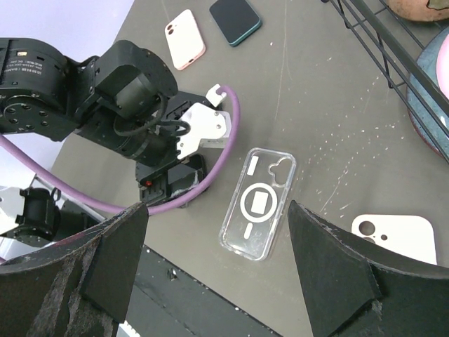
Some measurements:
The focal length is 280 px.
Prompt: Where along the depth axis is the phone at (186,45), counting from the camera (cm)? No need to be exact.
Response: 58 cm

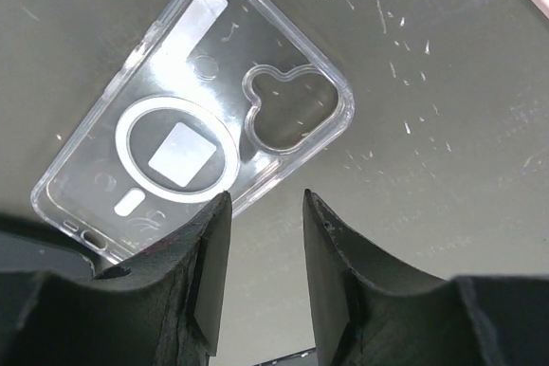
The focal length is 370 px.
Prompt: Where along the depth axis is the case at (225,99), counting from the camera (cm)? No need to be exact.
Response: 15 cm

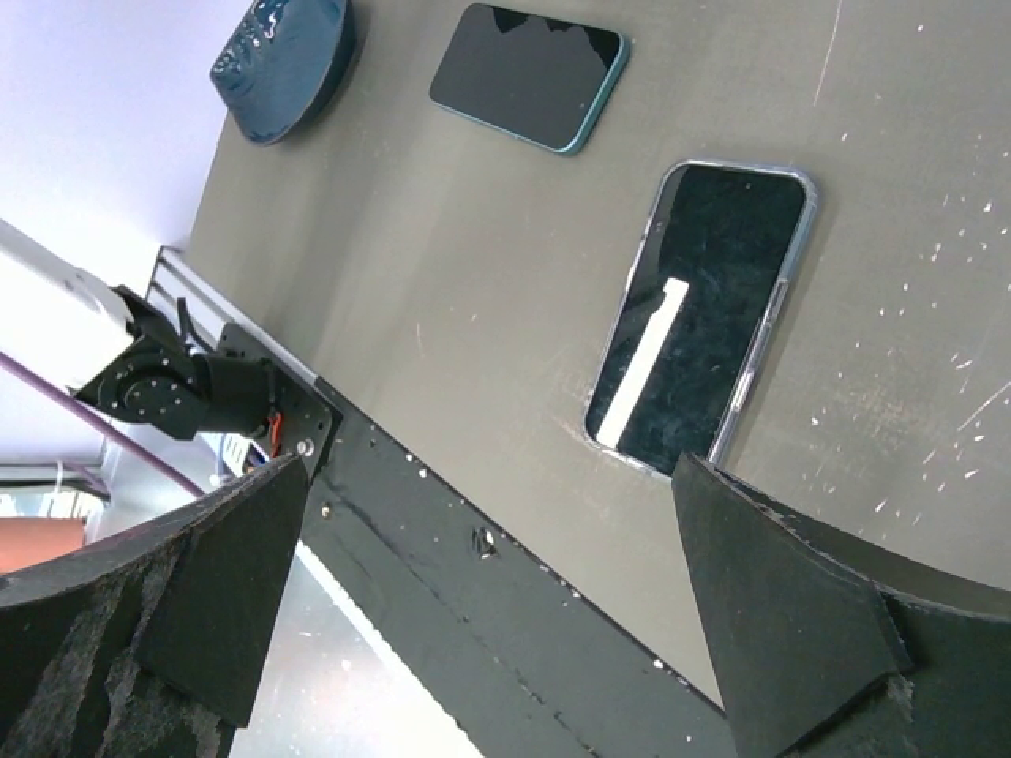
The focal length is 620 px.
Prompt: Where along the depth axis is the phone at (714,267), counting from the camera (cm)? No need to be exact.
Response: 29 cm

